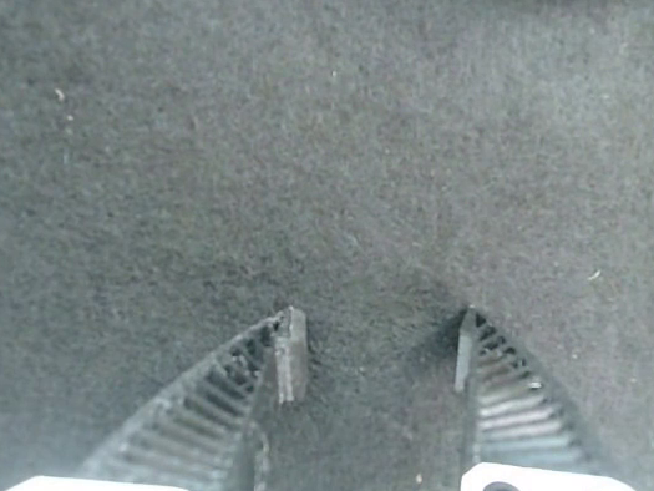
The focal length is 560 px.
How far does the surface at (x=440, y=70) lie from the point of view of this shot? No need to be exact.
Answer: 5 inches
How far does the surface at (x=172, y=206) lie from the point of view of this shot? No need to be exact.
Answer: 5 inches
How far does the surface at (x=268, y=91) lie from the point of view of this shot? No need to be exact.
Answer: 5 inches
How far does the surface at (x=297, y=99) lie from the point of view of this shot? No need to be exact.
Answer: 5 inches
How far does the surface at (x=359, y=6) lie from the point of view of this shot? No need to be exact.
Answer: 5 inches
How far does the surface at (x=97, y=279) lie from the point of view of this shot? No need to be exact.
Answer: 5 inches
